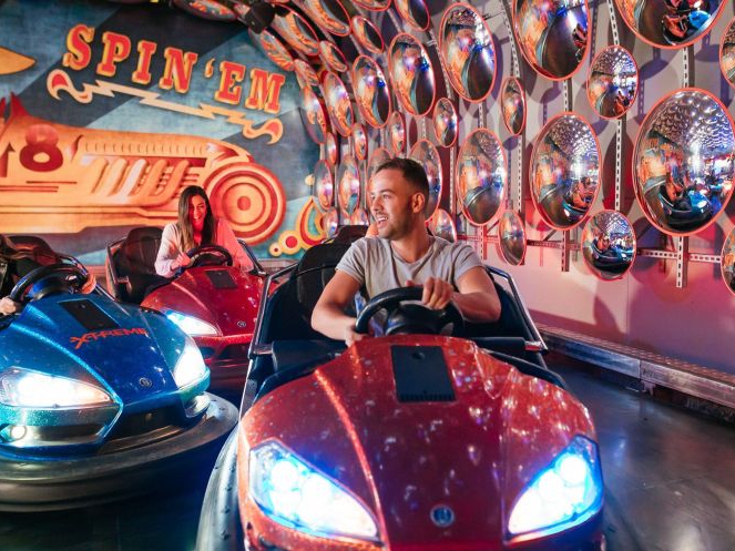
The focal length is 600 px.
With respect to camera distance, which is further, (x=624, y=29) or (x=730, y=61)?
(x=624, y=29)

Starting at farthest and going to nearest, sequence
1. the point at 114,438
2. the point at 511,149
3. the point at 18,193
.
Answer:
the point at 18,193 → the point at 511,149 → the point at 114,438

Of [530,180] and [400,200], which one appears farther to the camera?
[530,180]

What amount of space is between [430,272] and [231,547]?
0.87m

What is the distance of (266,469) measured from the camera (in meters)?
0.82

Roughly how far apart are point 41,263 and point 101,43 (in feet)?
17.7

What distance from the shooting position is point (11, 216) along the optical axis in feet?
21.4

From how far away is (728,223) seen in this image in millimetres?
2395

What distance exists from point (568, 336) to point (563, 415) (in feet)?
7.84

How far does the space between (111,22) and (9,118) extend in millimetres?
1522

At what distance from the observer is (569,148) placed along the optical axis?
3.01 metres

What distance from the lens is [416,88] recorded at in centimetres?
441

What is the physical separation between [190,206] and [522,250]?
1874 millimetres

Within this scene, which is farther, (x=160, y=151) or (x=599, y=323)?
(x=160, y=151)

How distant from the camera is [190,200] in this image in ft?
10.3

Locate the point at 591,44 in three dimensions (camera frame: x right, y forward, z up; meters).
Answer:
(1.12, 3.03, 1.16)

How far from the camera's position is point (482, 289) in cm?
149

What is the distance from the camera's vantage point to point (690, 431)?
222cm

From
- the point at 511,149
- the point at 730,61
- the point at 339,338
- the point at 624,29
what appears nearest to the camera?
the point at 339,338

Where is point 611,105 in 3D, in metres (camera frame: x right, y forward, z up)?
(1.13, 2.79, 0.78)

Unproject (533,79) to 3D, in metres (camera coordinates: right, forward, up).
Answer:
(0.99, 3.59, 1.17)

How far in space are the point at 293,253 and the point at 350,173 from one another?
1650mm

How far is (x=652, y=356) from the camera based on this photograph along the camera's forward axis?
2671 millimetres
